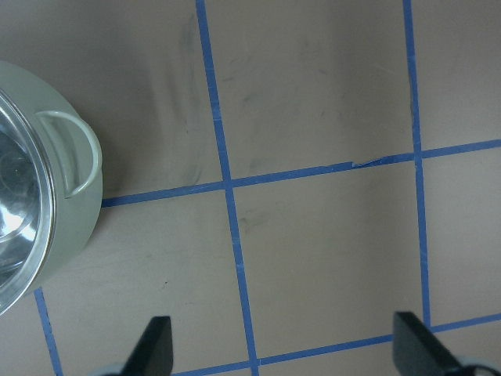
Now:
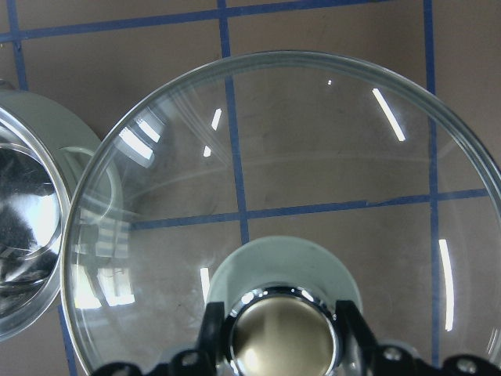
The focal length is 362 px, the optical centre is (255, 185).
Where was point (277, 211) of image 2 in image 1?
[263, 178]
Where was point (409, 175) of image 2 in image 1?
[393, 133]
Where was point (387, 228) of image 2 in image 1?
[374, 189]
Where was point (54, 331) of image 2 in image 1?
[32, 320]
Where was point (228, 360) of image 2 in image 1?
moved
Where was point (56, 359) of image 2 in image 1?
[37, 350]
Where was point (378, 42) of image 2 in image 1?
out of view
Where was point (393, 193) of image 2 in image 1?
[378, 153]
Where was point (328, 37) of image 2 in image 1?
out of view
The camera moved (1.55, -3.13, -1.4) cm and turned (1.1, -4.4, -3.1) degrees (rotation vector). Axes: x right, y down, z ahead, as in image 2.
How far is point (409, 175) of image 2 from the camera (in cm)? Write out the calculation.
Same point in image 1: (393, 133)
Lens distortion: small
Corrected for the turn = (393, 133) rotated by (-1.1, 4.4, 3.1) degrees = (428, 147)
Shift in y = 147 - 175 = -28 px
Pixels from centre = 147 - 185 = -38 px
Depth = (focal length * move down - pixels from centre * move ahead) / shift = (362 * (-3.13) - (-38) * (-1.4)) / (-28) = (-1133.06 - 53.2) / (-28) = -1186.26 / (-28) = 42.4 cm
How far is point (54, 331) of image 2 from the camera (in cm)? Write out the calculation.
Same point in image 1: (32, 320)
Lens distortion: small
Corrected for the turn = (32, 320) rotated by (-1.1, 4.4, 3.1) degrees = (61, 311)
Shift in y = 311 - 331 = -20 px
Pixels from centre = 311 - 185 = 126 px
Depth = (focal length * move down - pixels from centre * move ahead) / shift = (362 * (-3.13) - 126 * (-1.4)) / (-20) = (-1133.06 - (-176.4)) / (-20) = -956.66 / (-20) = 47.8 cm
